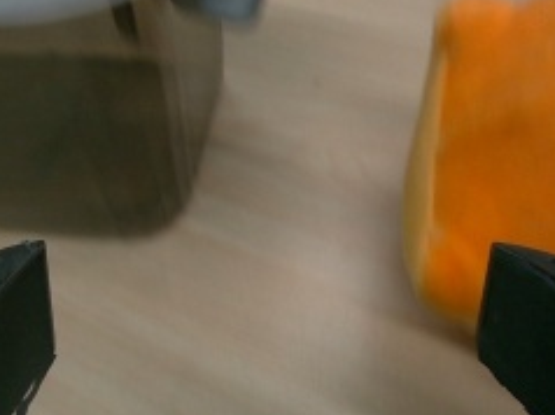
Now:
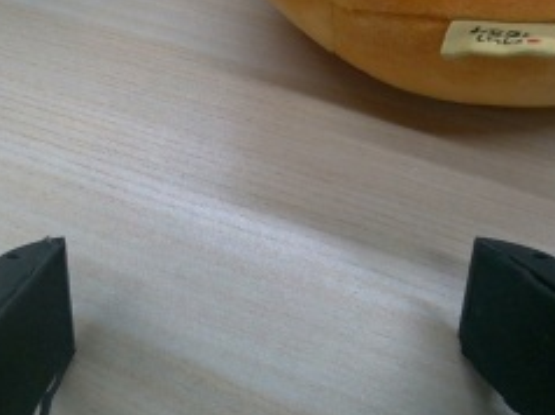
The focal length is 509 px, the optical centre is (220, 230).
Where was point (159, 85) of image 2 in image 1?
[333, 323]
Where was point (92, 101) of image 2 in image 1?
[284, 334]
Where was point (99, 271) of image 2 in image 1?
out of view
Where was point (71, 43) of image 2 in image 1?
[263, 279]
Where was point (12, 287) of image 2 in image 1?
on the gripper
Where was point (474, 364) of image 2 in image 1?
on the gripper
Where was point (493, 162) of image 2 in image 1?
out of view
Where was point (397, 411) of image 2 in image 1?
out of view
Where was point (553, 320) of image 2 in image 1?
on the gripper
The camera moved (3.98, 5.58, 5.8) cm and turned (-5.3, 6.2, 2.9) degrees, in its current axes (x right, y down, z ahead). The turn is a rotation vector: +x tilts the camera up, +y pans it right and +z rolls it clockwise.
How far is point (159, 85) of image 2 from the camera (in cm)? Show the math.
Match in image 1: (333, 323)
Lens distortion: small
Without the rotation = (333, 323) rotated by (5.3, -6.2, -2.9) degrees = (279, 269)
Shift in y = 269 - 85 = 184 px
Pixels from centre = 269 - 230 = 39 px
Depth = (focal length * move down - pixels from centre * move ahead) / shift = (509 * 5.58 - 39 * 5.8) / 184 = (2840.22 - 226.2) / 184 = 2614.02 / 184 = 14.2 cm
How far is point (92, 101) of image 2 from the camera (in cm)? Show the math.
Match in image 1: (284, 334)
Lens distortion: small
Without the rotation = (284, 334) rotated by (5.3, -6.2, -2.9) degrees = (232, 283)
Shift in y = 283 - 101 = 182 px
Pixels from centre = 283 - 230 = 53 px
Depth = (focal length * move down - pixels from centre * move ahead) / shift = (509 * 5.58 - 53 * 5.8) / 182 = (2840.22 - 307.4) / 182 = 2532.82 / 182 = 13.9 cm
